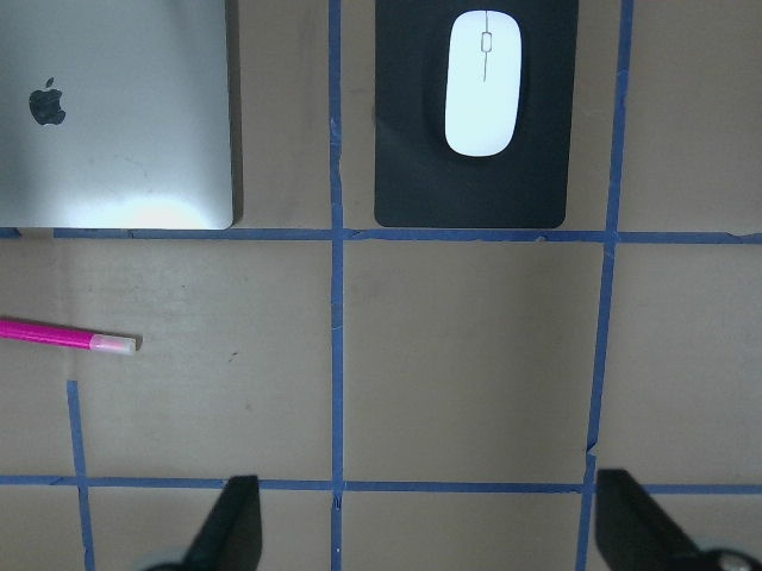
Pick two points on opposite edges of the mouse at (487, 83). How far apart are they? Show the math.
Actual size ≈ 5.8 cm
Edges: (448, 81), (520, 86)
Apparent size = √((520 - 448)² + (86 - 81)²) = 72 px
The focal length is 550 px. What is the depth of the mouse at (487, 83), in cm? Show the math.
Depth = focal length × actual size / apparent size = 550 × 5.8 / 72 = 44.3 cm
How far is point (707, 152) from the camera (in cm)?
47.1
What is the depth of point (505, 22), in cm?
43.7
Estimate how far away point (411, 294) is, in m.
0.49
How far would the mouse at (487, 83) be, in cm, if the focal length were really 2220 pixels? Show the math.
Depth = focal length × actual size / apparent size = 2220 × 5.8 / 72 = 178.8 cm
